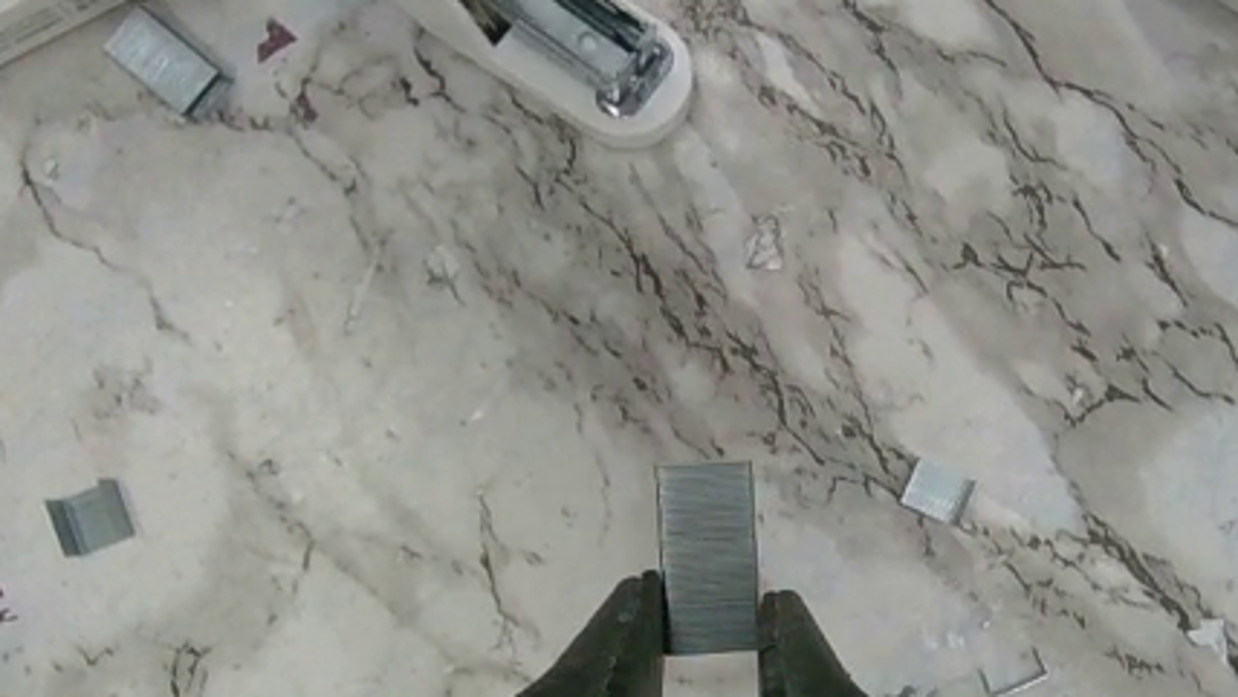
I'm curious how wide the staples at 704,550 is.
1.2 centimeters
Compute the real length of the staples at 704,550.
2.5 centimeters
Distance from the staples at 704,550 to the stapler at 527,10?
13.6 centimeters
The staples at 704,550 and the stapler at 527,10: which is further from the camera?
the stapler
